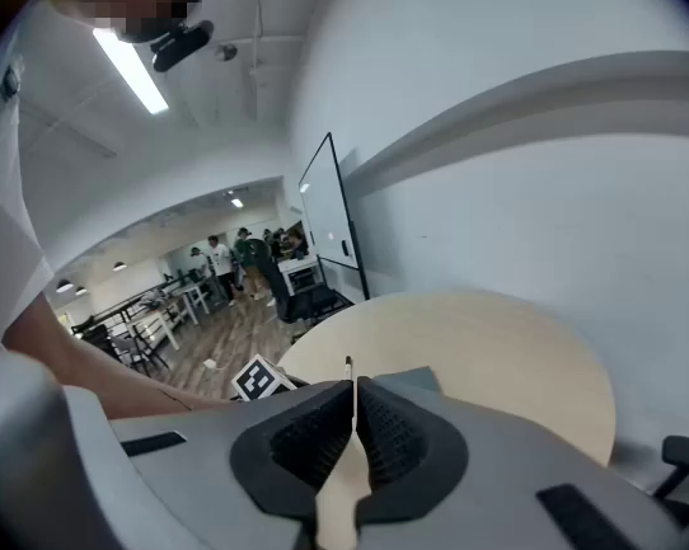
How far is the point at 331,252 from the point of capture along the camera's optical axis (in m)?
1.839

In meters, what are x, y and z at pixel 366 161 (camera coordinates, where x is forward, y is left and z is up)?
(1.222, -0.146, 0.782)

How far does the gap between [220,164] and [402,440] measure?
12.692ft

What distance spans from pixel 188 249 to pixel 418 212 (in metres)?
5.303

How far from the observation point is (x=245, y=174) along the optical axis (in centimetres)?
282.6

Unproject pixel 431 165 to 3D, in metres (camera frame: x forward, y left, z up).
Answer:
(0.847, -0.430, 0.556)

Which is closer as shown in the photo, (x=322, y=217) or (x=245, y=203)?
(x=322, y=217)

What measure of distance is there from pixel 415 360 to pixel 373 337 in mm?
180

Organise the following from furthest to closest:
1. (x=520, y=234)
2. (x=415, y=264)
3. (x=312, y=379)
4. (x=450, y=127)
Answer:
(x=415, y=264) → (x=450, y=127) → (x=520, y=234) → (x=312, y=379)

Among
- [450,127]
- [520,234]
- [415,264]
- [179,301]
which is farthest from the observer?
[179,301]

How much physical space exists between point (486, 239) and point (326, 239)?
54.51 inches

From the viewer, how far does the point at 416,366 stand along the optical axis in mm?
423

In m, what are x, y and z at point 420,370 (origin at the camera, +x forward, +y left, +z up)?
(0.403, -0.178, -0.225)

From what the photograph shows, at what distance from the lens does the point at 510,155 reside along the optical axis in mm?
492

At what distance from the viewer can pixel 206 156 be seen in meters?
2.602

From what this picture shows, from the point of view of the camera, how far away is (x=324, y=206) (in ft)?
5.146

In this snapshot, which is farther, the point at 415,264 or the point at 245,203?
the point at 245,203

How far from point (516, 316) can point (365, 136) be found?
1275 millimetres

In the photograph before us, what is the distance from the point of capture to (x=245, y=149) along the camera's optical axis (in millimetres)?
2734

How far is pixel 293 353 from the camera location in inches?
25.84

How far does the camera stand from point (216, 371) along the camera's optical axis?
208.0 centimetres

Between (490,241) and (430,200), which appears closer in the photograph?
(490,241)

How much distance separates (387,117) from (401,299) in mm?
966
